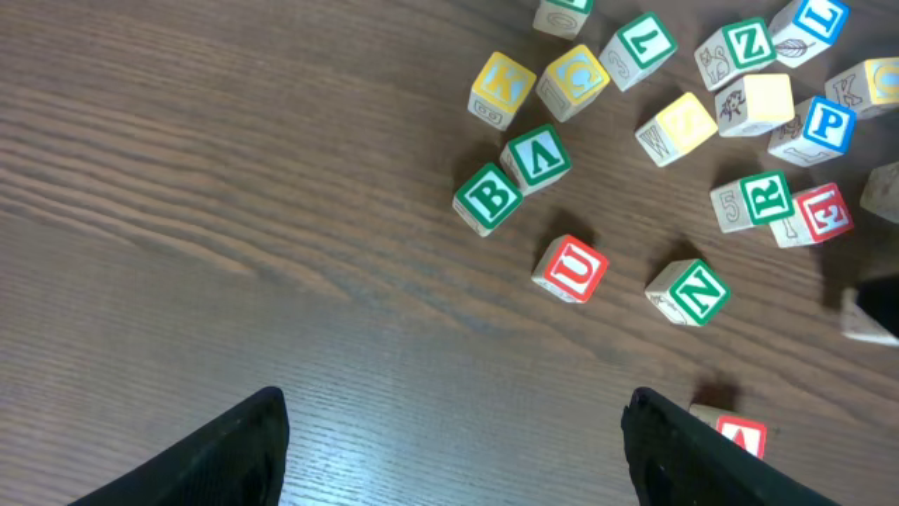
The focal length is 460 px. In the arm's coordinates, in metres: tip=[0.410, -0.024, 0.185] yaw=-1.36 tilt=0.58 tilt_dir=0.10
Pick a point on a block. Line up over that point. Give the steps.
Block: at (503, 83)
Going straight down, the gripper lands at: (426, 344)
Offset right in the image: about 0.042 m
Offset up in the image: about 0.157 m
Image right, in the arm's axes = (cos(yaw), sin(yaw)) = (cos(-1.36), sin(-1.36)) = (0.209, -0.978)
Image up, in the arm's axes = (-sin(yaw), cos(yaw)) = (0.978, 0.209)
Move = offset right * image right + offset up * image up = 0.042 * (0.209, -0.978) + 0.157 * (0.978, 0.209) = (0.162, -0.008) m
Target = tip + move = (0.410, -0.024) + (0.162, -0.008) = (0.572, -0.032) m
Length of the move = sqrt(0.162^2 + (-0.008)^2) = 0.162 m
Lined up already (within 0.02 m)? 0.162 >= 0.02, so no
